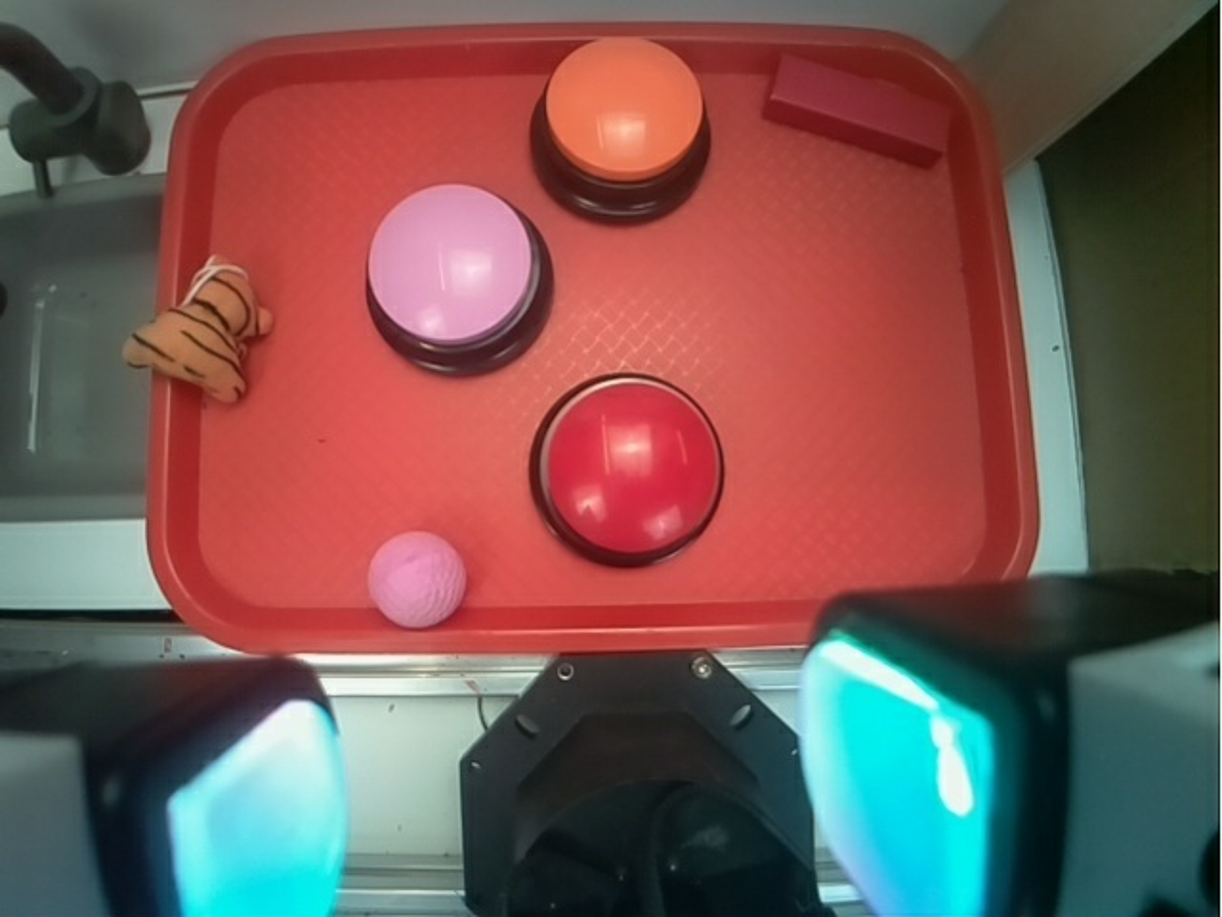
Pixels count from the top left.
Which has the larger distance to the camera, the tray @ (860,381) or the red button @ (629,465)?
the tray
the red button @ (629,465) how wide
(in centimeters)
8.0 centimeters
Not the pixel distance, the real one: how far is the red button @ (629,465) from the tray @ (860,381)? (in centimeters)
12.8 centimeters
